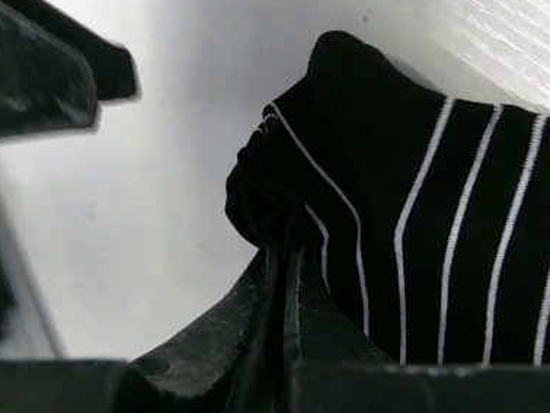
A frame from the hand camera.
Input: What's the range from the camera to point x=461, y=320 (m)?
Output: 0.129
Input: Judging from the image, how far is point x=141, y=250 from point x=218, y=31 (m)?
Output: 0.100
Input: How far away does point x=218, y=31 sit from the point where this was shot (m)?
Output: 0.203
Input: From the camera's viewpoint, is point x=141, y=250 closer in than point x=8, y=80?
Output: Nope
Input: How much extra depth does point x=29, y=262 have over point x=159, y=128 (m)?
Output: 0.109
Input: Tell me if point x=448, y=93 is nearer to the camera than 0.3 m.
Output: Yep
